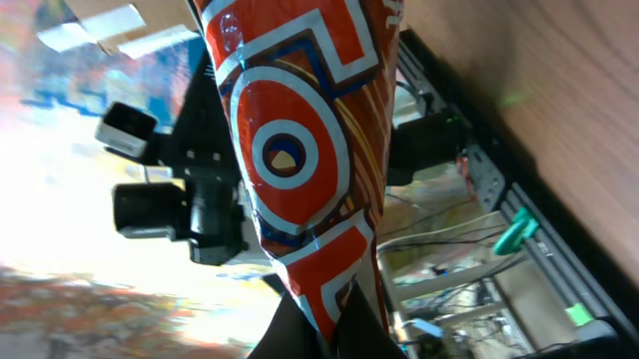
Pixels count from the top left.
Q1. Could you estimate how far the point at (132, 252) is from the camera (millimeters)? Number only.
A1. 1598

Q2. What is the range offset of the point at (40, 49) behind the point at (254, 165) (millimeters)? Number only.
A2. 790

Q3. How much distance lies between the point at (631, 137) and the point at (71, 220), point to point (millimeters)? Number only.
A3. 1708

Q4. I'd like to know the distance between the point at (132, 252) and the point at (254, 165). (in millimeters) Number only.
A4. 1817

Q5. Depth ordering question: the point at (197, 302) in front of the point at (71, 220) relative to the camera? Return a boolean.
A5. false

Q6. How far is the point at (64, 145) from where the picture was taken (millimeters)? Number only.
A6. 1091

